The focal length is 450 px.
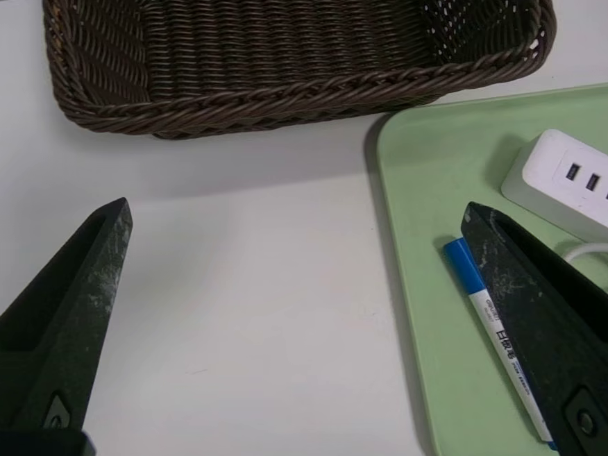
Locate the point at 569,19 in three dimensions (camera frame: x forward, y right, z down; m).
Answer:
(0.399, 0.224, -0.177)

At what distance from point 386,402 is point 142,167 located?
25.1cm

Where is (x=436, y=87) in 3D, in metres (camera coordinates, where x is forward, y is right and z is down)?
(0.261, 0.074, -0.079)

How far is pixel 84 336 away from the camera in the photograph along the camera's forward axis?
0.085 metres

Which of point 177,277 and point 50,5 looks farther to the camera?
point 177,277

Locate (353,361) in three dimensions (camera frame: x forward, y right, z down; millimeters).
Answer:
(314, 34, 93)

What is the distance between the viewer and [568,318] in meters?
0.086

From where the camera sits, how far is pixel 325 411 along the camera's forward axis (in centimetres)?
30.5

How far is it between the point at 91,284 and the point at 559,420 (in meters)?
0.096

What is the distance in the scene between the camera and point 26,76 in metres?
0.364

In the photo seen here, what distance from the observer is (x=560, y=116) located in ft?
1.207

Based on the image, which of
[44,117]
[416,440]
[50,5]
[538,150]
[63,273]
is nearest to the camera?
[63,273]

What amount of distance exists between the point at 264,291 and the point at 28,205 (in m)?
0.200

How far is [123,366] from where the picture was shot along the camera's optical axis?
30.6cm

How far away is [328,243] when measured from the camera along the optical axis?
33.6cm

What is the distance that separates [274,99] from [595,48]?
0.302 meters

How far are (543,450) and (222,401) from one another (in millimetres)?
212

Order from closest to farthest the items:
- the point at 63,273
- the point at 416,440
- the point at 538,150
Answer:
1. the point at 63,273
2. the point at 416,440
3. the point at 538,150

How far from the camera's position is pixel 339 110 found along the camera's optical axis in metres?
0.338

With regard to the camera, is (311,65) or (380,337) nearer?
(380,337)

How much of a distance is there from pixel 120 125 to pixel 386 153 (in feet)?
0.649

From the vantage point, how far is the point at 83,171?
343mm

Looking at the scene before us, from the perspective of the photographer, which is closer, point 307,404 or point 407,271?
point 307,404
